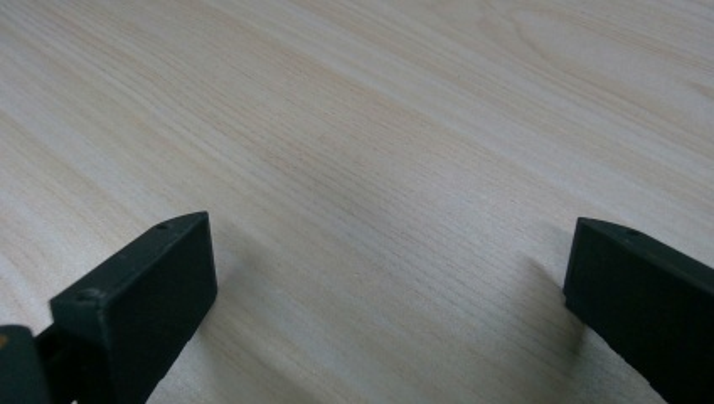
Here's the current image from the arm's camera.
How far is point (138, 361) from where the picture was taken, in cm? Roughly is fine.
Close to 6 cm.
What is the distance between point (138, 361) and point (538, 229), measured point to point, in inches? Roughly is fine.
Straight line: 4 in.
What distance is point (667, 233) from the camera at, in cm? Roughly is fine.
Approximately 11 cm.
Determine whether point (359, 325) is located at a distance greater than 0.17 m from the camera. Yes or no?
no
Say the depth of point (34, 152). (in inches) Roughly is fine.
About 5 in.
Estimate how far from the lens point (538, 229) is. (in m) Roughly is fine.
0.11 m.
